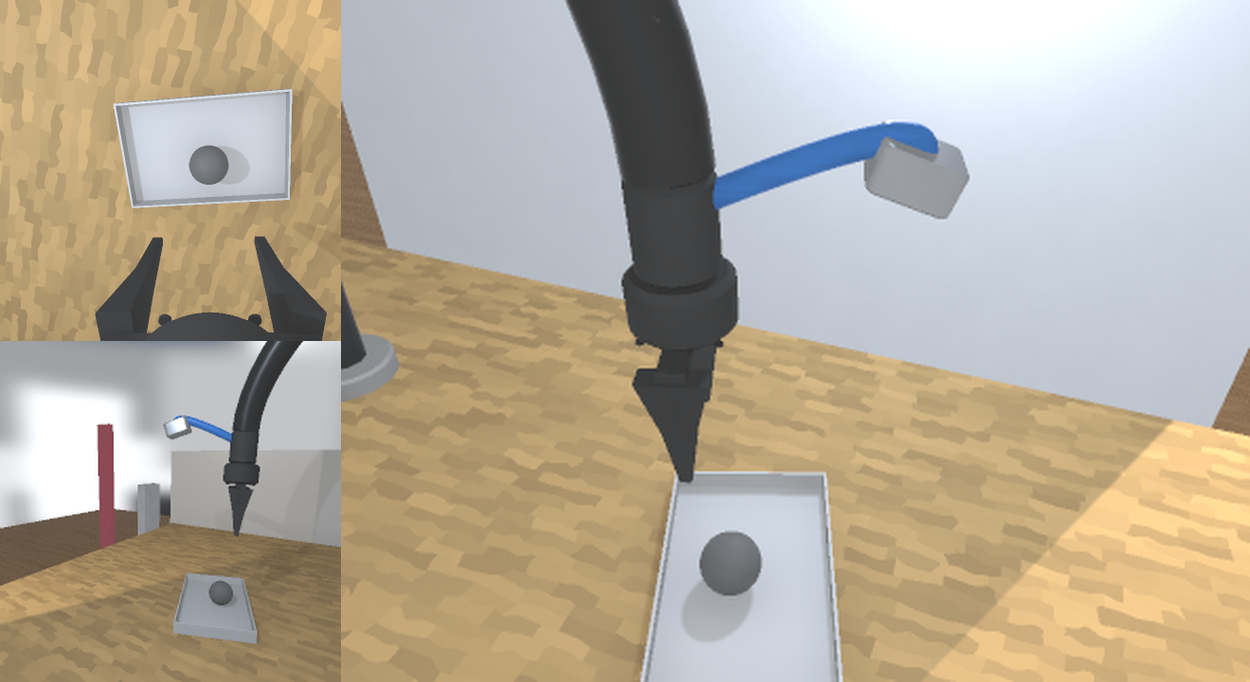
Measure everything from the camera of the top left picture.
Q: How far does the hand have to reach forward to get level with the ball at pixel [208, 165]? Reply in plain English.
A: Counting only the direction the gripper points, the ball at pixel [208, 165] is ahead of the jaw tips by 9.7 centimetres.
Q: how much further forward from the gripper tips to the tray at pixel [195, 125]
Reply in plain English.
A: In the gripper's forward direction, the gap from the tips to the tray at pixel [195, 125] measures 14.0 centimetres.
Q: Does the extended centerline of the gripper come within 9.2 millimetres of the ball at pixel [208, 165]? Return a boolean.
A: false
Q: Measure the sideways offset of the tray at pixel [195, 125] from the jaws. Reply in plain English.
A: I need to move sideways to line up with the tray at pixel [195, 125], and the move is 1.4 centimetres to the left.
